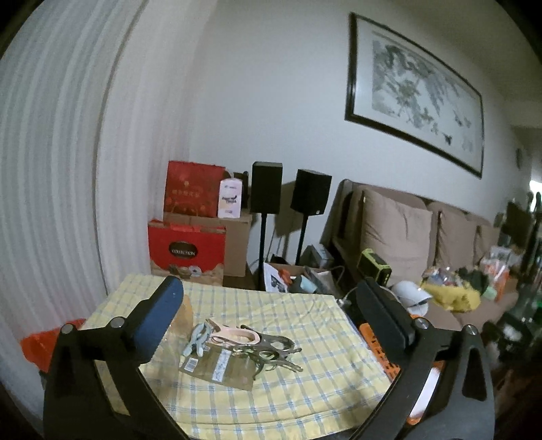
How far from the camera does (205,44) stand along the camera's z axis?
882 millimetres

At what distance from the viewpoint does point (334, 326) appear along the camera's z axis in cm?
42.1

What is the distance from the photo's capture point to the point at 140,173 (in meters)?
0.540

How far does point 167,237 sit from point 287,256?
2.676ft

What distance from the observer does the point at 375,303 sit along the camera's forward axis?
8.2 cm

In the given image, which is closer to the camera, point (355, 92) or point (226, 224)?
point (226, 224)

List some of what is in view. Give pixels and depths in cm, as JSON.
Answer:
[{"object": "counter", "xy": [305, 389], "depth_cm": 25.6}]

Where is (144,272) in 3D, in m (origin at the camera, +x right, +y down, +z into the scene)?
(-0.425, 0.187, 0.605)

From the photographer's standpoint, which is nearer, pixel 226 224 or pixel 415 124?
pixel 226 224

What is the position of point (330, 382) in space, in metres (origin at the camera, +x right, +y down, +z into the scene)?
(0.108, 0.288, 0.269)

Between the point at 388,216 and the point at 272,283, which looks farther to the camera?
the point at 388,216

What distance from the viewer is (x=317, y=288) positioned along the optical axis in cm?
84.7

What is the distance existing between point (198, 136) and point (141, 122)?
62.8 centimetres

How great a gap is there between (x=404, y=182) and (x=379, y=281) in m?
0.963

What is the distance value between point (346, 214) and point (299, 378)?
40.97 inches

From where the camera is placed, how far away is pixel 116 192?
43.1 centimetres

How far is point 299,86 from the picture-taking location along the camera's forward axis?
1060mm

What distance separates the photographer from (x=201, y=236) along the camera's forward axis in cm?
74.3
